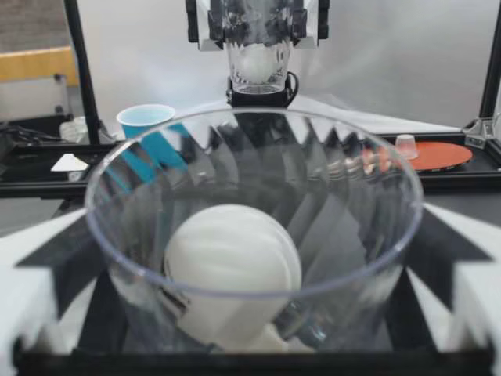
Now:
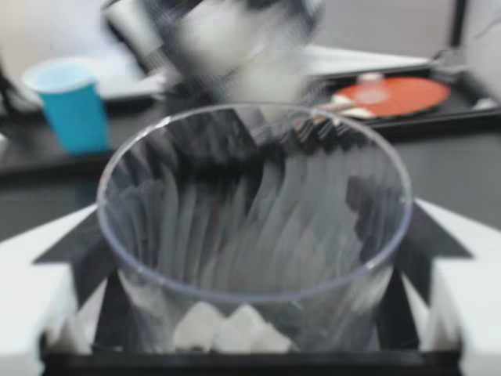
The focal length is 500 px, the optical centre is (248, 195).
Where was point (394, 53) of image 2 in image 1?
[430, 121]
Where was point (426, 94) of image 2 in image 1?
[454, 155]
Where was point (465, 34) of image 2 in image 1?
[494, 107]
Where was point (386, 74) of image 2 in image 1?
[417, 137]
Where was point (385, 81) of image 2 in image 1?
[415, 142]
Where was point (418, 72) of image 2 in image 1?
[450, 137]
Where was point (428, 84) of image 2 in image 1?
[458, 148]
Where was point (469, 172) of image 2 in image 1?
[485, 221]
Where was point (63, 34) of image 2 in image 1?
[144, 85]
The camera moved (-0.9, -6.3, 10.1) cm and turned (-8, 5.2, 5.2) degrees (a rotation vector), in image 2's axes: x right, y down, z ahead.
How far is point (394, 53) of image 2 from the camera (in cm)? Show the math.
Same point in image 1: (430, 121)
Lens distortion: small
Without the rotation = (430, 121) rotated by (8, -5.2, -5.2) degrees = (375, 36)
Shift in x = 375 − 394 = -19 px
Pixels from centre = 375 − 248 = 127 px
Depth = (focal length × move right − pixels from centre × move ahead) / shift = (500 × (-0.9) − 127 × 10.1) / (-19) = (-450 − 1282.7) / (-19) = -1732.7 / (-19) = 91.2 cm
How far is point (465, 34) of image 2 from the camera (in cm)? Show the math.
Same point in image 1: (494, 107)
Lens distortion: small
Without the rotation = (494, 107) rotated by (8, -5.2, -5.2) degrees = (436, 18)
Shift in x = 436 − 465 = -29 px
Pixels from centre = 436 − 248 = 188 px
Depth = (focal length × move right − pixels from centre × move ahead) / shift = (500 × (-0.9) − 188 × 10.1) / (-29) = (-450 − 1898.8) / (-29) = -2348.8 / (-29) = 81.0 cm
